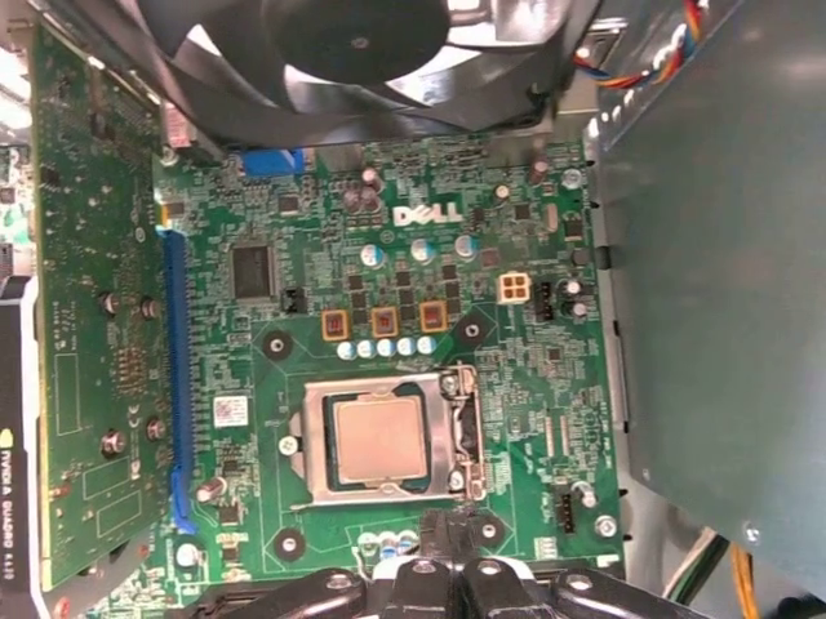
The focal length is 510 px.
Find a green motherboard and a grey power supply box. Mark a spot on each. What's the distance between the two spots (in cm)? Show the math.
Green motherboard: pixel (543, 375), depth ~ 19.4 cm
Grey power supply box: pixel (709, 272), depth ~ 13.7 cm
Difference across the image ~ 4.5 cm
Depth difference = 19.4 - 13.7 = 5.7 cm
Total distance = sqrt(difference across the image**2 + depth difference**2) = sqrt(4.5**2 + 5.7**2) = 7.3 cm
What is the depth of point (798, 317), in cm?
10.4
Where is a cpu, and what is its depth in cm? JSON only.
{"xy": [380, 439], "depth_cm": 18.8}
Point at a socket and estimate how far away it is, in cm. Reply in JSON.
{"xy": [463, 439], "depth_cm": 19.0}
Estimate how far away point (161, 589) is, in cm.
19.2
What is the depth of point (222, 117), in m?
0.13
